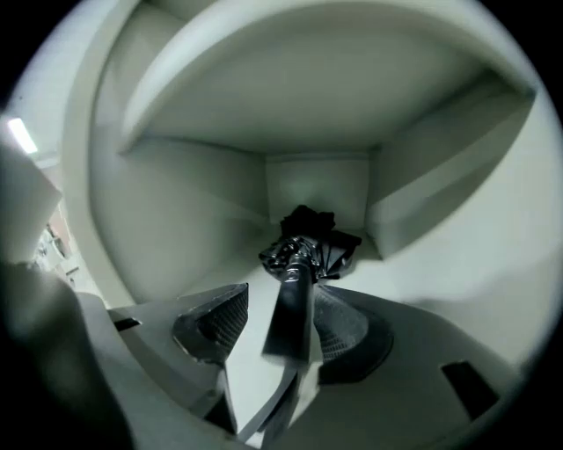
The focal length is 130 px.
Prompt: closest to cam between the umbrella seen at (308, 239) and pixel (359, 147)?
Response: Looks like the umbrella seen at (308, 239).

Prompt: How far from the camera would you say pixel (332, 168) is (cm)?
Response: The depth is 32.1 centimeters.

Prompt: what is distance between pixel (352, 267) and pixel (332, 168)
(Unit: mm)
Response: Around 252 millimeters.

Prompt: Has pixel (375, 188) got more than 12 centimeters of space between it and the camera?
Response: yes

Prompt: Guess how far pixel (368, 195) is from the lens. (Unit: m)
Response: I'd say 0.306 meters.

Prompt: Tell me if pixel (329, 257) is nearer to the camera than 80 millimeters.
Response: no

